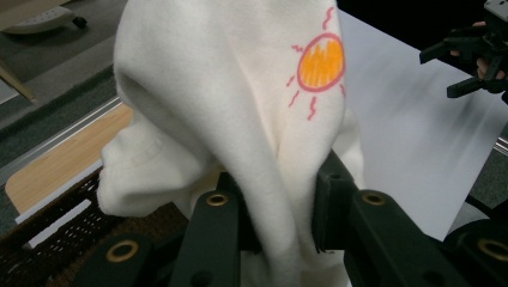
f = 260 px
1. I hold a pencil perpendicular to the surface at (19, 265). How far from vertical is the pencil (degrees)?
88 degrees.
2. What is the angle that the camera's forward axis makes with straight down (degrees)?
30 degrees.
